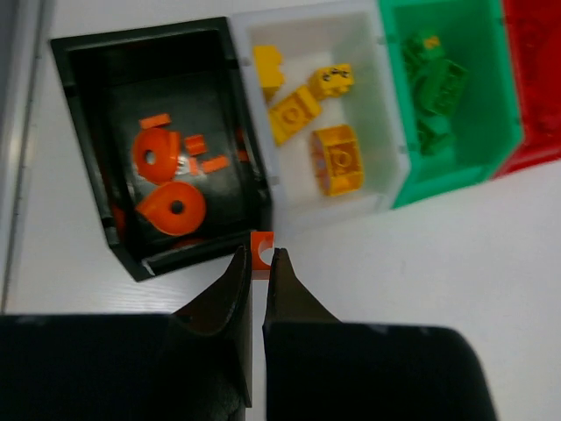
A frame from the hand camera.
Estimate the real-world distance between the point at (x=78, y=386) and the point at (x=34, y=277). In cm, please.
33.2 cm
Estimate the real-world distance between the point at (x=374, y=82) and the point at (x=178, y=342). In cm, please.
29.3 cm
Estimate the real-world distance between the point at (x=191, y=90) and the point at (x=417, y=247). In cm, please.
28.8 cm
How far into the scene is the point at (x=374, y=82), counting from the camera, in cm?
28.7 cm
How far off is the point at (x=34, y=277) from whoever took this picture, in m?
0.295 m
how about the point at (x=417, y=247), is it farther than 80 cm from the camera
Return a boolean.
False
